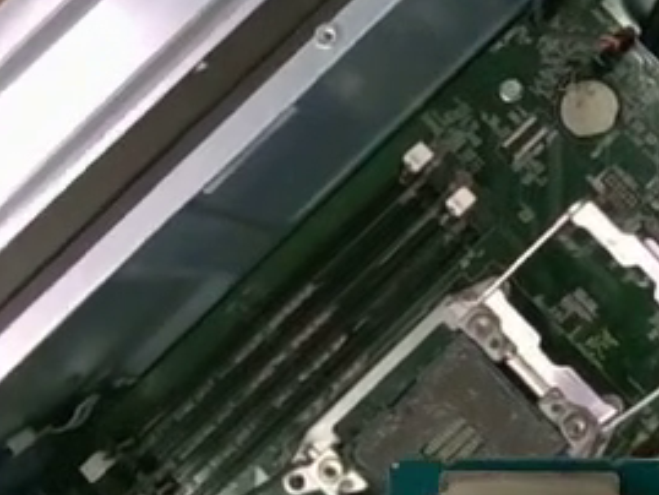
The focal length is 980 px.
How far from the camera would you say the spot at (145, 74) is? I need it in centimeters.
37.5 cm
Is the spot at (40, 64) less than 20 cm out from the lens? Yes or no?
No
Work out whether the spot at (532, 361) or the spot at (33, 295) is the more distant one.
The spot at (532, 361)
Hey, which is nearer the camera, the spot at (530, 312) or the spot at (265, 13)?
The spot at (265, 13)
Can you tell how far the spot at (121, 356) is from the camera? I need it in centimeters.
33.2 cm
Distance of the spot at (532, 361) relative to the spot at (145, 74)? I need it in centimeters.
17.9 cm
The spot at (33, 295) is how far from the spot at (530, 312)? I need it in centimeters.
18.0 cm
